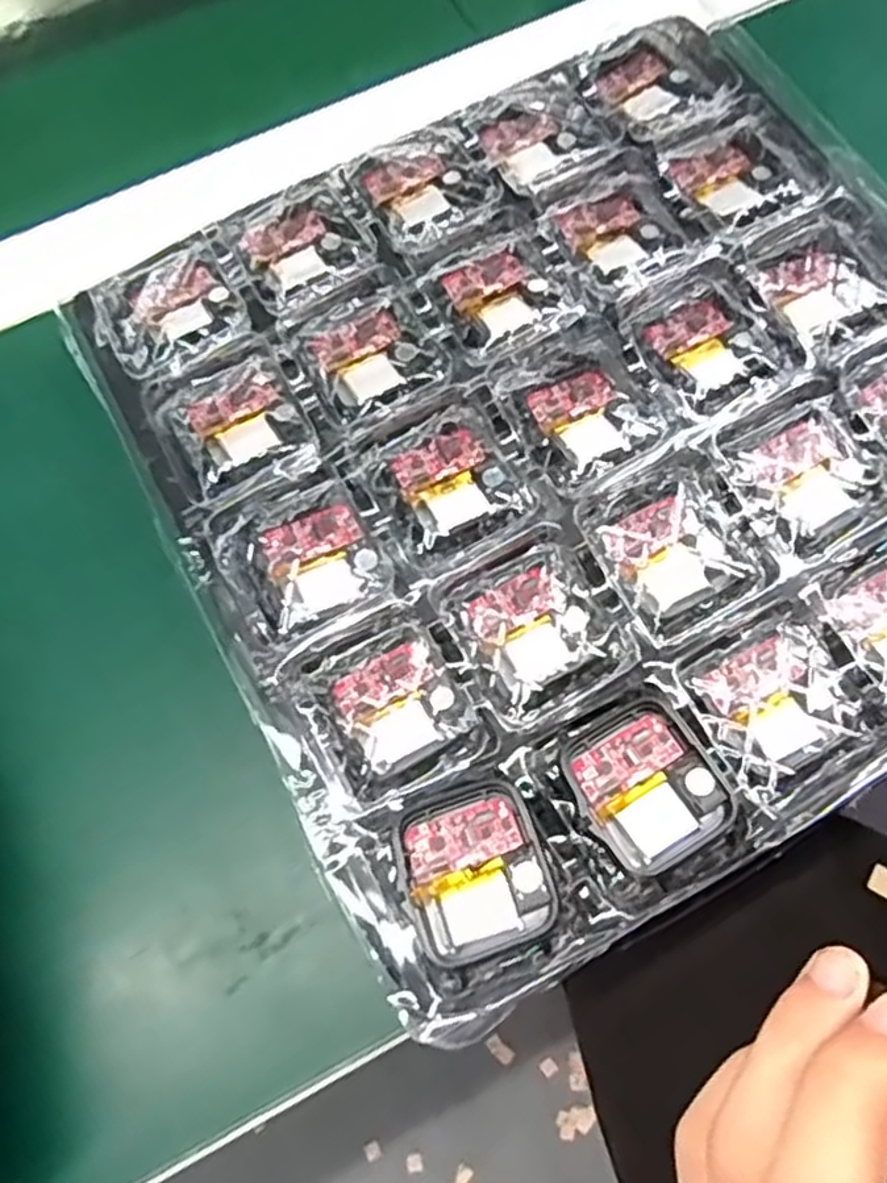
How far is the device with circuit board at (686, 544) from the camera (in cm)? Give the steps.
Edges: (622, 494), (709, 619)
True span ≈ 4.8 cm
Span in pixels = sqrt((709 - 622)^2 + (619 - 494)^2) = 152 px
Focal length ≈ 820 px
Distance from the camera = focal length * true span / span in pixels = 820 * 4.8 / 152 = 25.9 cm
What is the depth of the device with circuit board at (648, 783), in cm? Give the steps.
Edges: (605, 728), (689, 854)
True span ≈ 4.2 cm
Span in pixels = sqrt((689 - 605)^2 + (854 - 728)^2) = 151 px
Distance from the camera = focal length * true span / span in pixels = 820 * 4.2 / 151 = 22.8 cm
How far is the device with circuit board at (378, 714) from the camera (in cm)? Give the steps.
Edges: (318, 750), (455, 682)
True span ≈ 4.6 cm
Span in pixels = sqrt((455 - 318)^2 + (750 - 682)^2) = 153 px
Distance from the camera = focal length * true span / span in pixels = 820 * 4.6 / 153 = 24.7 cm
